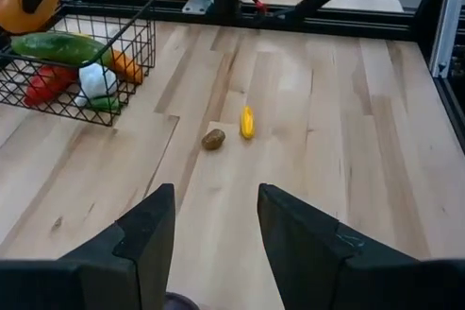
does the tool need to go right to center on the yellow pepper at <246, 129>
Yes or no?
Yes
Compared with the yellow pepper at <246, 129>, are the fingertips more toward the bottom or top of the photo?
Bottom
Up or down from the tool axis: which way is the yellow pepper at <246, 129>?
Down
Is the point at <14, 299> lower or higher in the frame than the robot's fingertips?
Lower
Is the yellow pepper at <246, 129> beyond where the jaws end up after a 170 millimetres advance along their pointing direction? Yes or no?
Yes
